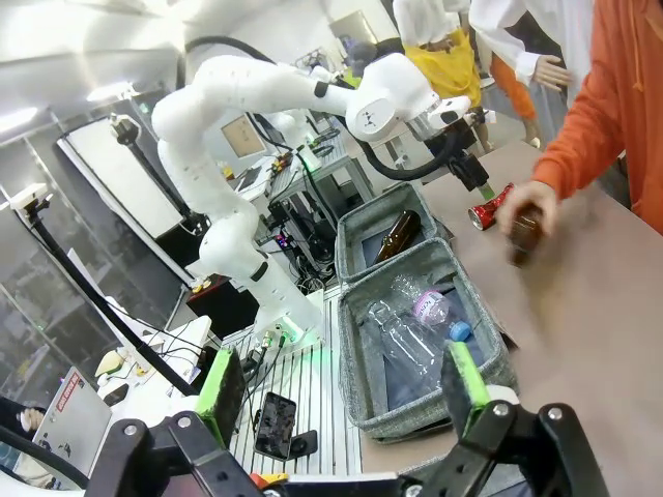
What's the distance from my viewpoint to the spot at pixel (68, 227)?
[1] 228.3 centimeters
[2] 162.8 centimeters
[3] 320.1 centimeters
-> 3
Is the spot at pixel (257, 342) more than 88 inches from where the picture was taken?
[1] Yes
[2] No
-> 2
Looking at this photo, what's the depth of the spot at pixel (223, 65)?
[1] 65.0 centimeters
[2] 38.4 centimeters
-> 1
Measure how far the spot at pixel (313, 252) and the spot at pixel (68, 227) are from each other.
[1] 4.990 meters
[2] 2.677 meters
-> 2
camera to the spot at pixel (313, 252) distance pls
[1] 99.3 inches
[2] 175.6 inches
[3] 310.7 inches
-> 1
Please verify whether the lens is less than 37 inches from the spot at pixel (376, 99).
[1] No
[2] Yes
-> 2
